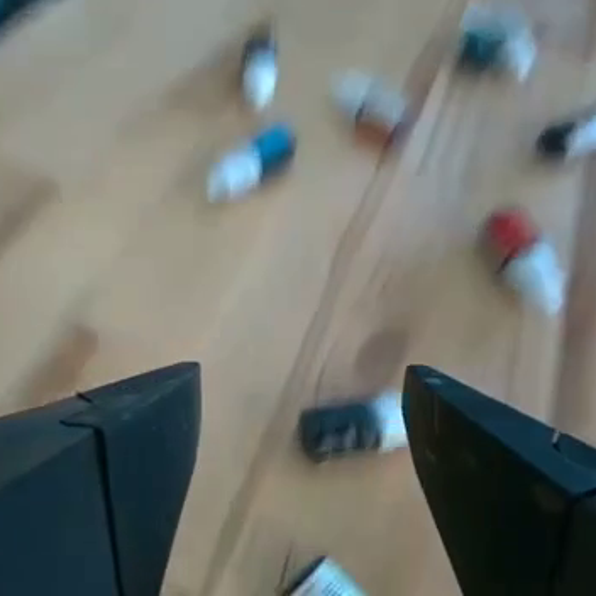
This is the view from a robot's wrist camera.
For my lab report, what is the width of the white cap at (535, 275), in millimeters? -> 24 mm.
